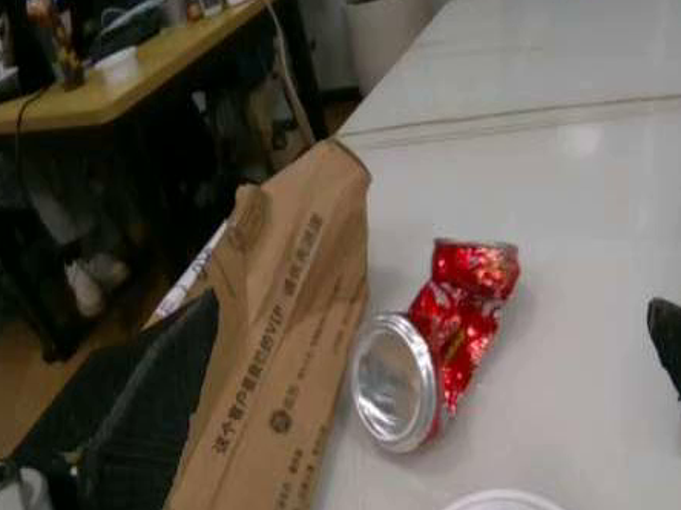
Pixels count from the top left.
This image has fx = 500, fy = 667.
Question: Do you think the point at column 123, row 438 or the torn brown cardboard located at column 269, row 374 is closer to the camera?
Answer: the point at column 123, row 438

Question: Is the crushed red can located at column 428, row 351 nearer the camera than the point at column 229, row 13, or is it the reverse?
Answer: the crushed red can located at column 428, row 351

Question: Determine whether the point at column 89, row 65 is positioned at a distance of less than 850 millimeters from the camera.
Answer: no

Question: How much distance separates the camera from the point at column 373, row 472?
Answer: 261 millimeters

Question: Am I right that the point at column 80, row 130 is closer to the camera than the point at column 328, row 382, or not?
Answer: no

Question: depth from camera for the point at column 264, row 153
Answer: 2256 millimeters

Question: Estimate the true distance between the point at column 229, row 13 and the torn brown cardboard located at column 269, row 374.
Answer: 1367 millimeters

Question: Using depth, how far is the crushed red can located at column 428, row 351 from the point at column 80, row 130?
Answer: 1218 millimeters

